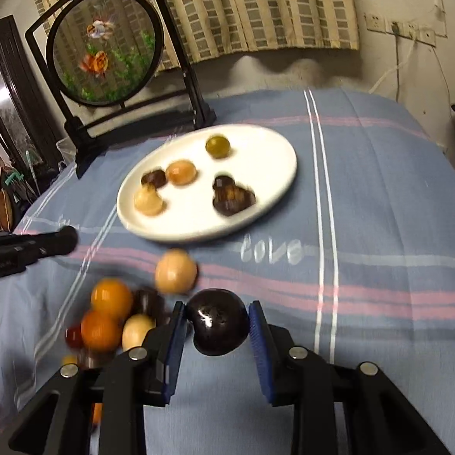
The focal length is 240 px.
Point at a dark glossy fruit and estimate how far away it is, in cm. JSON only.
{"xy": [218, 322], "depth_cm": 11.5}
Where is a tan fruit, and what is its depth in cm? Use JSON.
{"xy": [175, 271], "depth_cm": 22.3}
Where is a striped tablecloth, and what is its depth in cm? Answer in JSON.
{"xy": [396, 211], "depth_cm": 20.7}
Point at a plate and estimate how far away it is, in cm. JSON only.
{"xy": [276, 149], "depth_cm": 31.1}
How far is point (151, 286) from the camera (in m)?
0.250
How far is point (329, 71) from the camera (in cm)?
72.0
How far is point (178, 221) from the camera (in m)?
0.295
